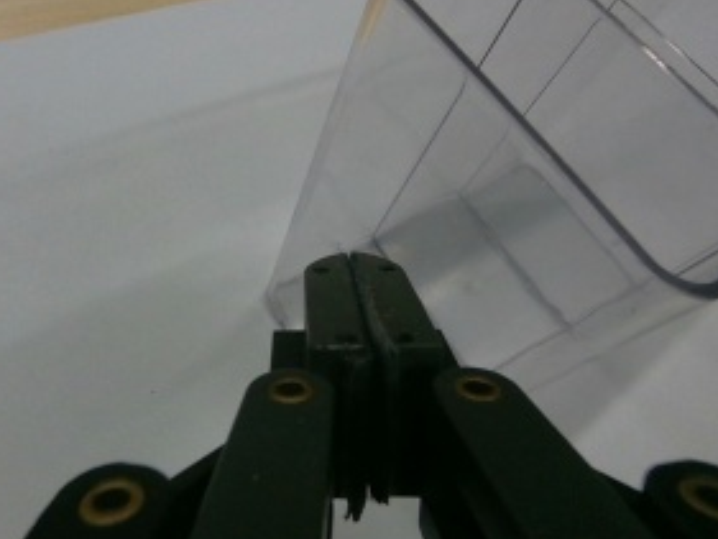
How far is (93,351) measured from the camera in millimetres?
137

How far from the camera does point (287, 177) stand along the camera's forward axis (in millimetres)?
185

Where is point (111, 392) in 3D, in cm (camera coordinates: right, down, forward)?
(-6.2, 3.1, 13.4)

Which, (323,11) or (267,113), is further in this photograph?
(323,11)

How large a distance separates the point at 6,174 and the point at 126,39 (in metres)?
0.07

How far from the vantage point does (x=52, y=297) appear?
141mm

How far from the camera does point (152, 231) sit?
0.16 metres

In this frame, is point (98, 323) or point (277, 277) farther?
point (277, 277)

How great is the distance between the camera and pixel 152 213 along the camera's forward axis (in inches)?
6.41

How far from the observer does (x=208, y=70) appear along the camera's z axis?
20.0cm

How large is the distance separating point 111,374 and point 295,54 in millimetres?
144

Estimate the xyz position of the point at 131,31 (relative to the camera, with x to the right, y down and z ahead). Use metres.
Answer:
(-0.086, -0.090, 0.199)

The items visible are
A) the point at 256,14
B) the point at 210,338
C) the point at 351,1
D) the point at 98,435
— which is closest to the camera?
the point at 98,435

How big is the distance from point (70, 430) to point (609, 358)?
163 mm

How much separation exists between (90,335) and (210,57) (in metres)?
0.12

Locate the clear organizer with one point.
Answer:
(581, 146)

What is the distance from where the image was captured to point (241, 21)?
22.0cm

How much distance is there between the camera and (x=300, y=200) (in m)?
0.18
